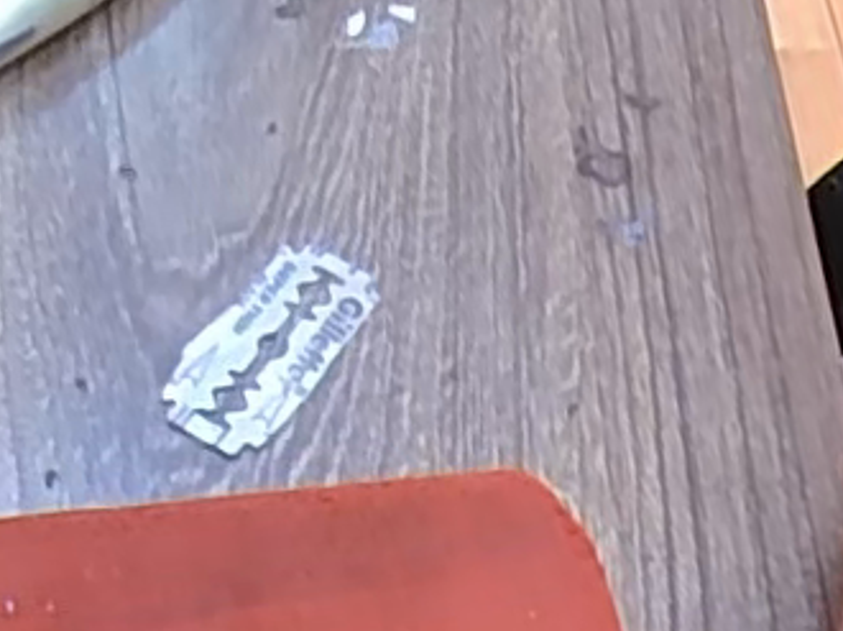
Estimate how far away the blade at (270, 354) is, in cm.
23.2
